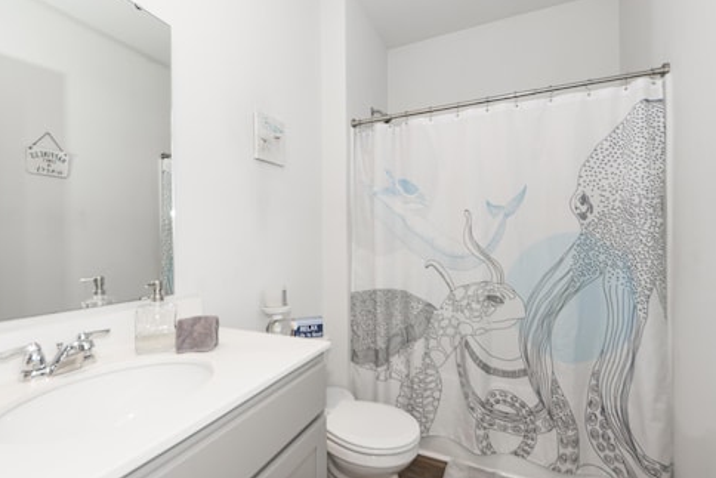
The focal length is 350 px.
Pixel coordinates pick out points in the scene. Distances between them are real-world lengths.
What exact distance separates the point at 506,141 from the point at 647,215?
2.06 feet

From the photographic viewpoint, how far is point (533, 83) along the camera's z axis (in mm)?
2367

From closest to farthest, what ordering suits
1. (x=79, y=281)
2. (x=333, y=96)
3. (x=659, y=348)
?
(x=79, y=281) → (x=659, y=348) → (x=333, y=96)

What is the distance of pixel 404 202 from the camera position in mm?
1882

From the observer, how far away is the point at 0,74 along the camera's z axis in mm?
764

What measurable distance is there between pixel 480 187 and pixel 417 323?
748 mm

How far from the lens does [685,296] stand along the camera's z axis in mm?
1378

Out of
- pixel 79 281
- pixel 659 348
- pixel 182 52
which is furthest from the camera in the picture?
pixel 659 348

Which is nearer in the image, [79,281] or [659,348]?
[79,281]

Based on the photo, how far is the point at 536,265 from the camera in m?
1.65

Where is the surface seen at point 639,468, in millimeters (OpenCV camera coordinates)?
(1134, 932, 1471)

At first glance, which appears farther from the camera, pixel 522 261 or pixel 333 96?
pixel 333 96

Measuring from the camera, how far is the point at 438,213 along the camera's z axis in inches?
71.6

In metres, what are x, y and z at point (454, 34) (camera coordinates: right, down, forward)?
(0.66, -1.41, 2.55)

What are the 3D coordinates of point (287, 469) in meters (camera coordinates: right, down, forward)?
(-0.17, 0.56, 0.82)

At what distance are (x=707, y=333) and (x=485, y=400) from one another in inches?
33.9

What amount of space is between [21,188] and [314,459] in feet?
3.28

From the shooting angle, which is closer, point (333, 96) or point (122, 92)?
point (122, 92)

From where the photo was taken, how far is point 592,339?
1560 millimetres

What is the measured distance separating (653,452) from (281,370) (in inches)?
62.9

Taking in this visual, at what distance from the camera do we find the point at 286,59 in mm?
1700

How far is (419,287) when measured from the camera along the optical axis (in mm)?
1854

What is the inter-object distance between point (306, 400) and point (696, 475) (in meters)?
1.42
